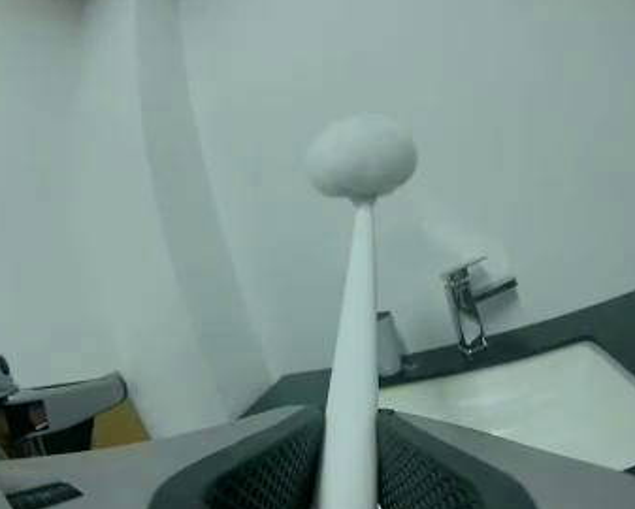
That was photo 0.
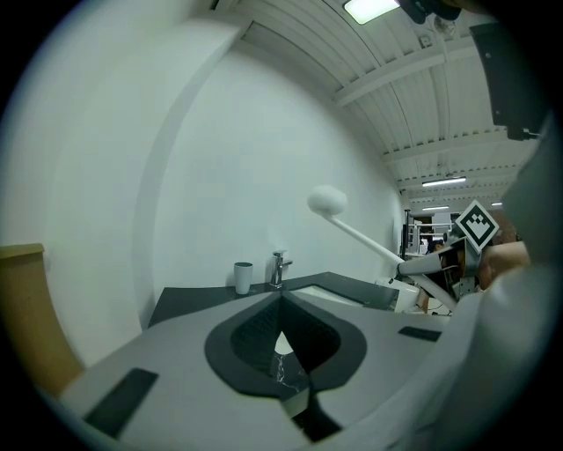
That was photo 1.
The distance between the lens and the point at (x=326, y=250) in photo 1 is 109.1 cm.
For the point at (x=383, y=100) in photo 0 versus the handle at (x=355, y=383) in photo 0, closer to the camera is the handle at (x=355, y=383) in photo 0.
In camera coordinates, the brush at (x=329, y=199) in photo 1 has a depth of 33.3 cm.
